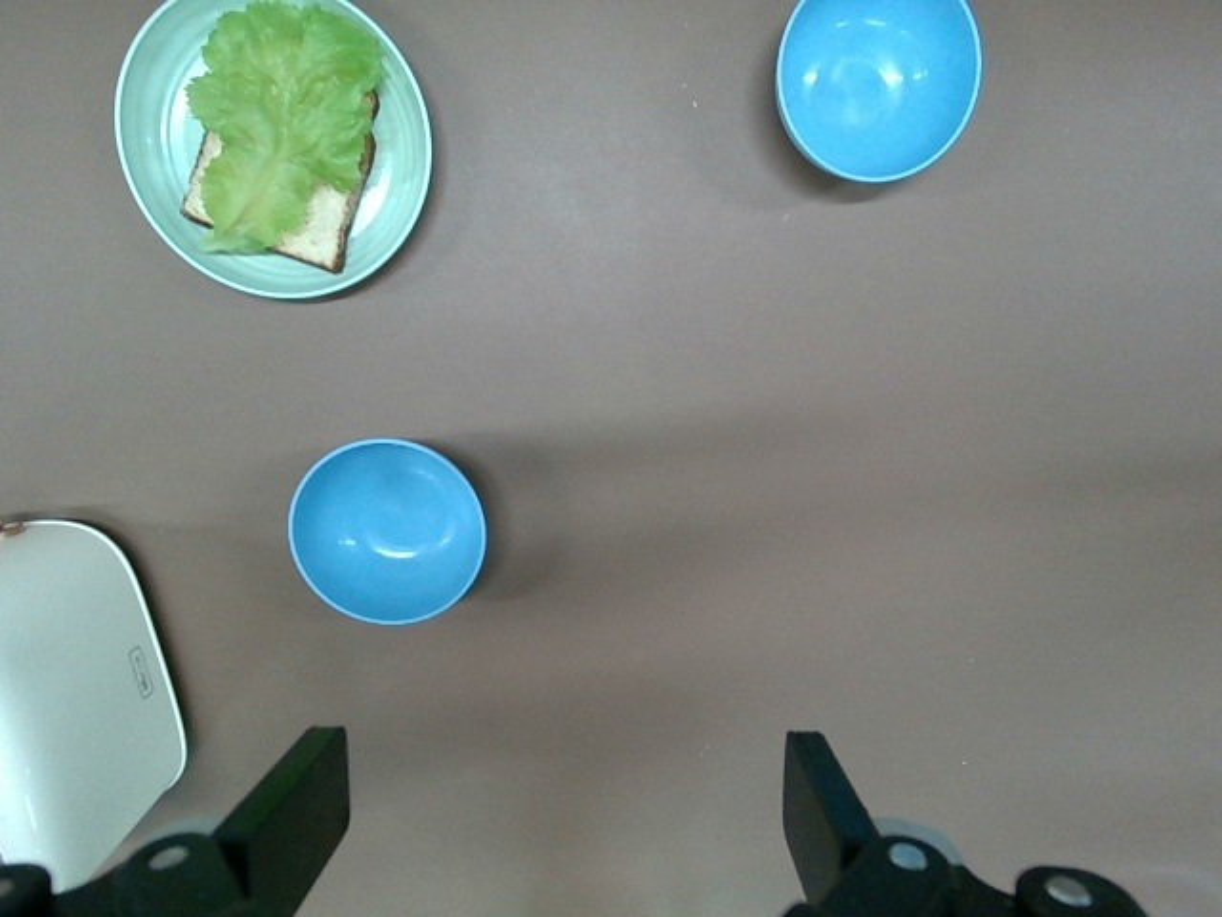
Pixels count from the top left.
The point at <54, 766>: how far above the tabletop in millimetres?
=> It's 144 mm up.
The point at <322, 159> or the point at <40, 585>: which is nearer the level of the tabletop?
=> It's the point at <322, 159>.
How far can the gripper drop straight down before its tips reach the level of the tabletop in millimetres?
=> I'd estimate 399 mm.
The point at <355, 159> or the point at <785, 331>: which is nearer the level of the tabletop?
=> It's the point at <785, 331>.
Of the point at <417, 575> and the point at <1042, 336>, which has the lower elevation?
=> It's the point at <1042, 336>.
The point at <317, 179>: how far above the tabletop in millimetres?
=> Its height is 23 mm.
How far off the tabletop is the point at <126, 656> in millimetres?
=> It's 54 mm up.
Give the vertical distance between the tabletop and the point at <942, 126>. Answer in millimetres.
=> It's 31 mm up.
